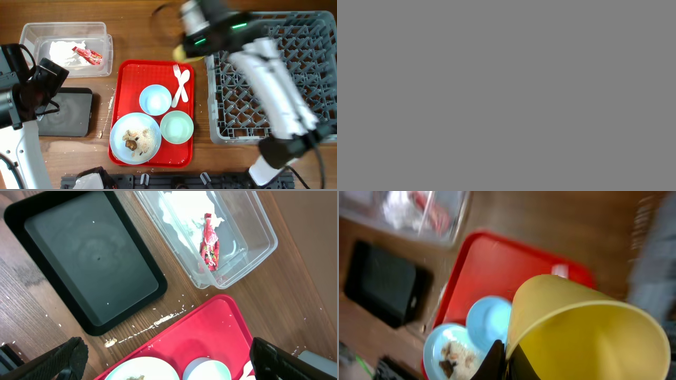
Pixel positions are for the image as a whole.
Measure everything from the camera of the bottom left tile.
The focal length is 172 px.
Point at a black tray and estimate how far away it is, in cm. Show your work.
Location: (89, 259)
Edge pixels: (45, 276), (131, 221)
Span in pixels = √((131 - 45)² + (276 - 221)²) = 102 px
Actual span ≈ 20.6 cm
Distance from the camera = focal length · actual span / span in pixels = 172 · 20.6 / 102 = 34.7 cm
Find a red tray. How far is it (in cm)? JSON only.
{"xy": [210, 333], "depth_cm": 43.7}
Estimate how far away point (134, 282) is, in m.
0.380
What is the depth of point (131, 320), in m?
0.381
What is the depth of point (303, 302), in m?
0.538
